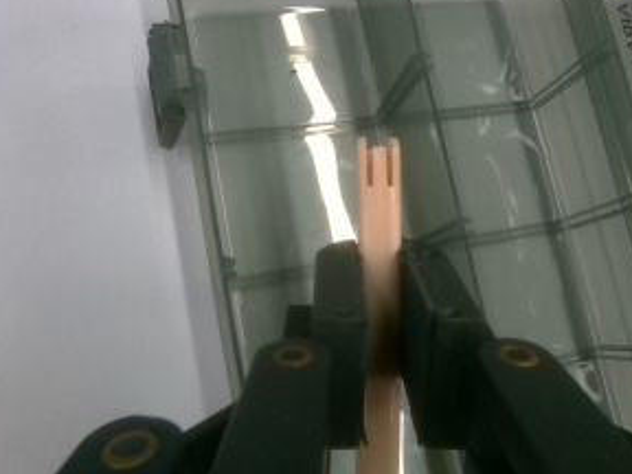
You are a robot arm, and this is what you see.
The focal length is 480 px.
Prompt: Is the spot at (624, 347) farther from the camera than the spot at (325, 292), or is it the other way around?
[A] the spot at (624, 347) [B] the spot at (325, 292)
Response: [A] the spot at (624, 347)

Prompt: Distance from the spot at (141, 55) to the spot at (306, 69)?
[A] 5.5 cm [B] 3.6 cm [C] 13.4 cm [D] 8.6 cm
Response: [A] 5.5 cm

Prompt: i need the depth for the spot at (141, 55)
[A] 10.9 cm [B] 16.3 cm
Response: [B] 16.3 cm

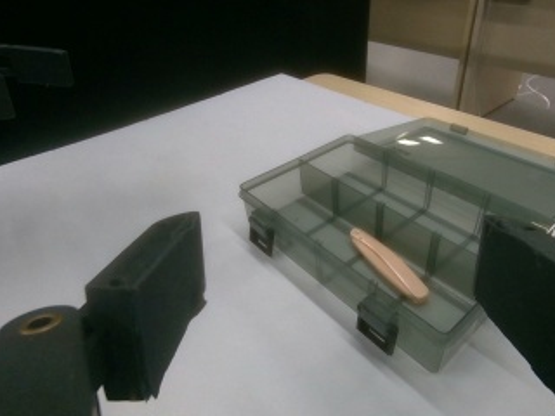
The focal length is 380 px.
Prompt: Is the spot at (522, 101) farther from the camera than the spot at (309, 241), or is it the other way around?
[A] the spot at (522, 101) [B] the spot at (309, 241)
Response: [A] the spot at (522, 101)

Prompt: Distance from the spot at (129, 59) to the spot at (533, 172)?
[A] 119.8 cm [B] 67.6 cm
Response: [B] 67.6 cm

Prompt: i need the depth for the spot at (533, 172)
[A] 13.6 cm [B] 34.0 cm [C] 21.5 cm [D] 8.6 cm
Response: [B] 34.0 cm

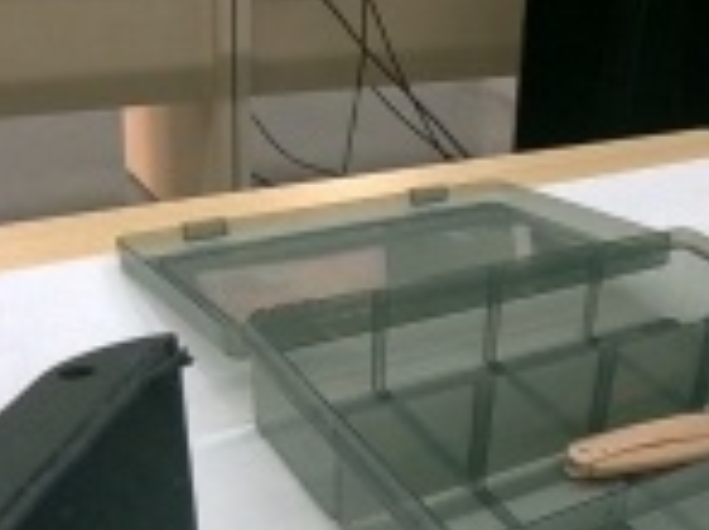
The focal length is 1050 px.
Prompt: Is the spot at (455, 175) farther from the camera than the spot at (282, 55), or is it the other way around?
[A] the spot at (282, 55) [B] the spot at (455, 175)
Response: [A] the spot at (282, 55)

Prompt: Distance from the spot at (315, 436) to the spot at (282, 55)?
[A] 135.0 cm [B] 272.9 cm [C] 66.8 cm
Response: [A] 135.0 cm

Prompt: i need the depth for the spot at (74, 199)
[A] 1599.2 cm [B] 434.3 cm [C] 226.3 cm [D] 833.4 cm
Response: [C] 226.3 cm

